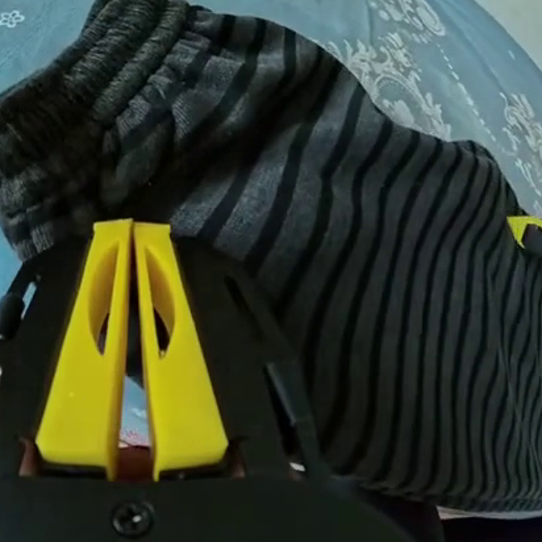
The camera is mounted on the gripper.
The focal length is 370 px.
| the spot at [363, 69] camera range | 42 cm |
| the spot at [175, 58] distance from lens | 21 cm |
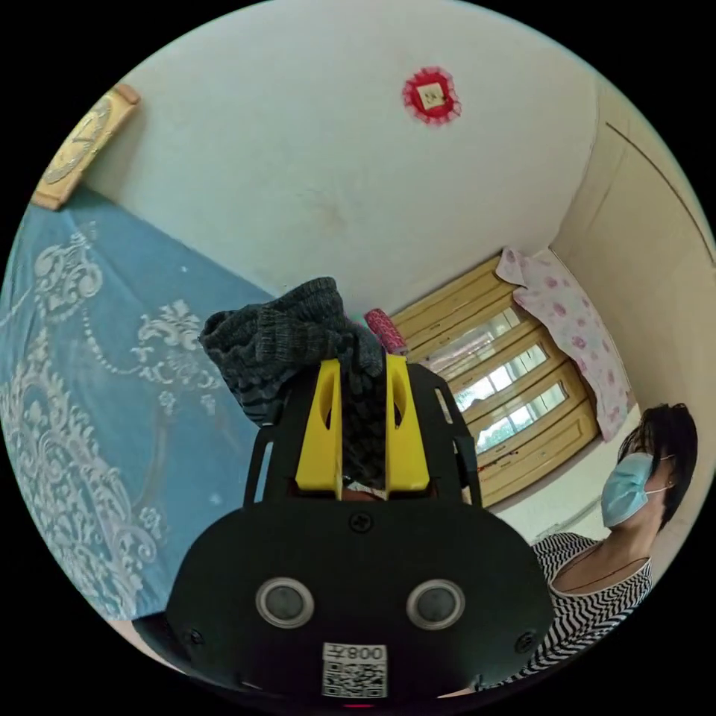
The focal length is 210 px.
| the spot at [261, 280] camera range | 91 cm |
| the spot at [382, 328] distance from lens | 137 cm |
